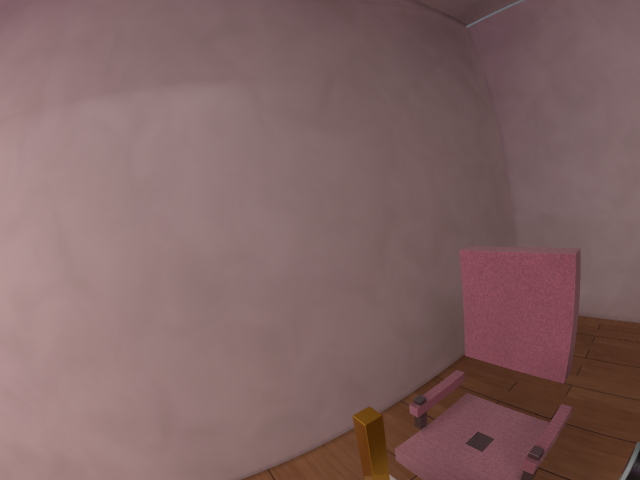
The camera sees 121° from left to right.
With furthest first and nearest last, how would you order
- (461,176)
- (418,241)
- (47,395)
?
(461,176)
(418,241)
(47,395)

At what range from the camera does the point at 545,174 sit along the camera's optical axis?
2.498 metres

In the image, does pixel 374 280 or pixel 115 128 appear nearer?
pixel 115 128

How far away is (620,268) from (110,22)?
4.431 metres

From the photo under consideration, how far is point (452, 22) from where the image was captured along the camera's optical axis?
2.531 m

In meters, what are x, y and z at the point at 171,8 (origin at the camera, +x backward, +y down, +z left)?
(-1.254, -1.355, 0.869)

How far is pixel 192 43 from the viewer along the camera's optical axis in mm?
1340

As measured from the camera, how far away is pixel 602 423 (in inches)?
40.91

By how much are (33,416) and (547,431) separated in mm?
2339

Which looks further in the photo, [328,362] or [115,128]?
[328,362]

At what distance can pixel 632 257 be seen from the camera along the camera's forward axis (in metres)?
1.764

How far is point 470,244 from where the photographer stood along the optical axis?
2467 mm

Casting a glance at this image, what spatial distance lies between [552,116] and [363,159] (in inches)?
87.72

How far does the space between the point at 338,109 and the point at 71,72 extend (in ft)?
5.282

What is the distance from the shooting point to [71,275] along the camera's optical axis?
109.0 centimetres

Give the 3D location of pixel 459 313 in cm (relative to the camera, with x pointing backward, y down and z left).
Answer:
(-240.5, 64.4, -122.2)

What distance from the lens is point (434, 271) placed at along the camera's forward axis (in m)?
2.220

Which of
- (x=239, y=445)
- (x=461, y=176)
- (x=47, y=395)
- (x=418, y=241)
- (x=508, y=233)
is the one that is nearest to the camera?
(x=47, y=395)

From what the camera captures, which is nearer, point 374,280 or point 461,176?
point 374,280

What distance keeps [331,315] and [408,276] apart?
66.7cm

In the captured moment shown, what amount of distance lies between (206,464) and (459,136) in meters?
3.162

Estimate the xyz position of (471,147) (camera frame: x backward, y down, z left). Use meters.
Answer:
(-2.510, -0.869, -1.424)

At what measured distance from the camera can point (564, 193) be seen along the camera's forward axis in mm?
2350
